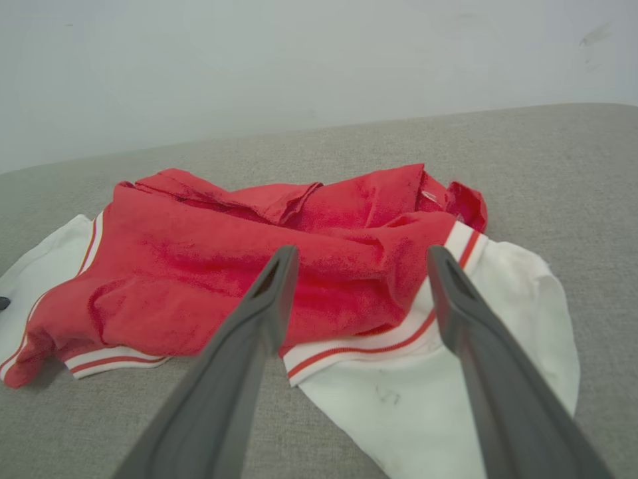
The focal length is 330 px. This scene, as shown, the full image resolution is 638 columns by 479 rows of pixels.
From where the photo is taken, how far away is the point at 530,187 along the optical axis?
25.1 cm

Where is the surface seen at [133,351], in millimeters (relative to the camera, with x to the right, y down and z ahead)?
(-118, 72, 219)

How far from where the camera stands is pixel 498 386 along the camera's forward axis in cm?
6.1

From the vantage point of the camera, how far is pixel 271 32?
0.528 meters

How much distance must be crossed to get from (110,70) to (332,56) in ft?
1.334

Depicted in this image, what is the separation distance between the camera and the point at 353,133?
0.392 m

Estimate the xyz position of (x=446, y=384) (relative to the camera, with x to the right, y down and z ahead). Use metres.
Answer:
(0.067, 0.077, 0.165)

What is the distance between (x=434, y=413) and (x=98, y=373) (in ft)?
0.697

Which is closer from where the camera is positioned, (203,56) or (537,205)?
(537,205)

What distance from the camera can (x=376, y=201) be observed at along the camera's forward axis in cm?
23.0

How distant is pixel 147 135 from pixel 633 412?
0.811 m

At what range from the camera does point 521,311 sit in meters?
0.135

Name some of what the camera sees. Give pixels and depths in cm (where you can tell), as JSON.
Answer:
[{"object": "pale wall", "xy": [333, 59], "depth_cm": 53.9}, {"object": "striped band", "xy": [366, 346]}]

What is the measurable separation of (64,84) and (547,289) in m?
0.844

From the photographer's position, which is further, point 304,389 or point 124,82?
point 124,82

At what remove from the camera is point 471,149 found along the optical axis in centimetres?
31.0

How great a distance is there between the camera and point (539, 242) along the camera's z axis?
21.2 cm

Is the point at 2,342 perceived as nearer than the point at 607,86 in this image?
Yes
